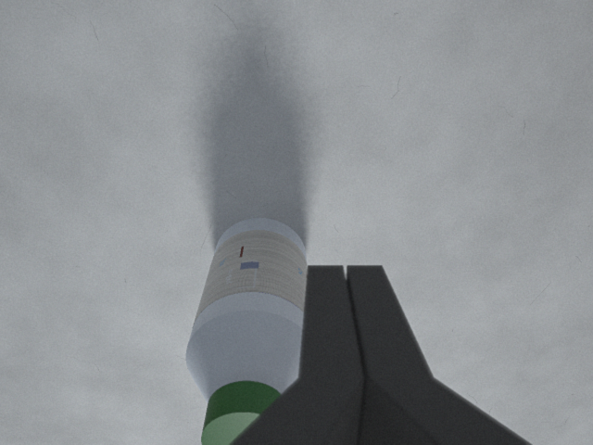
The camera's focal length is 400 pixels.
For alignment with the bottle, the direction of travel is left.
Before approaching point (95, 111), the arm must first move 112 millimeters left and 13 millimeters up.
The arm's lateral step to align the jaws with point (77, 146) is 125 millimeters left.
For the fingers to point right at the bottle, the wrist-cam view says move down.
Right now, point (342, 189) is 145 millimeters from the gripper tips.
